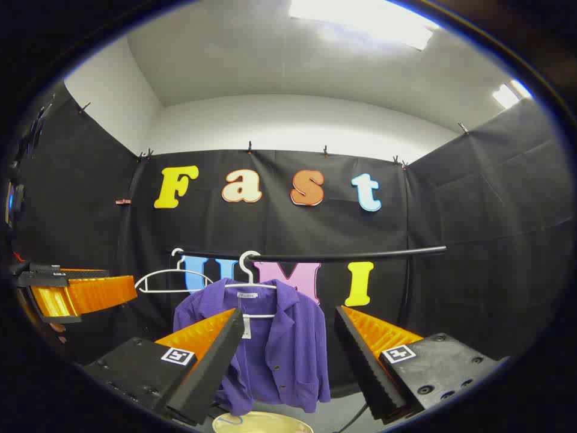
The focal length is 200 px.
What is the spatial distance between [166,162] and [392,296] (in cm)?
171.6

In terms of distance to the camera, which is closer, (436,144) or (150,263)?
(150,263)

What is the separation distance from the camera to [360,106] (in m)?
1.982

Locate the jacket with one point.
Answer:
(280, 355)

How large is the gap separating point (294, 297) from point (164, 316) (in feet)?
3.059

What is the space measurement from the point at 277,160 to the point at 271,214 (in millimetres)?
409

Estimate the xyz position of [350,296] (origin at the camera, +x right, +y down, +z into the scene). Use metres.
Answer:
(0.322, 0.469, 0.890)

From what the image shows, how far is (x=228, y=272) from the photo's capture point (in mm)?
909

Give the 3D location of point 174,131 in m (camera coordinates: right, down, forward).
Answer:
(-1.205, -1.035, 1.596)

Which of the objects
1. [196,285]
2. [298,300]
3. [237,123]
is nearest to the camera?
[298,300]

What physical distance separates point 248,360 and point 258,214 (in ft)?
2.589

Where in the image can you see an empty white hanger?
(172,279)

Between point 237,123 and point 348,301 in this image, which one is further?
point 237,123

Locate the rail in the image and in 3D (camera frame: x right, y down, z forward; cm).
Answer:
(322,257), at (6.4, 8.8, 35.3)

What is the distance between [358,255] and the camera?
309 millimetres

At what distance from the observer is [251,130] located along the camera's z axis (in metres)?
1.671

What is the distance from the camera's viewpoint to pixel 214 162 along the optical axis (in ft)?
3.619

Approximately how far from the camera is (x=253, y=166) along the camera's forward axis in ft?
3.679

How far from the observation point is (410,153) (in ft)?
5.862

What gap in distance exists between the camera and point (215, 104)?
177.3 centimetres
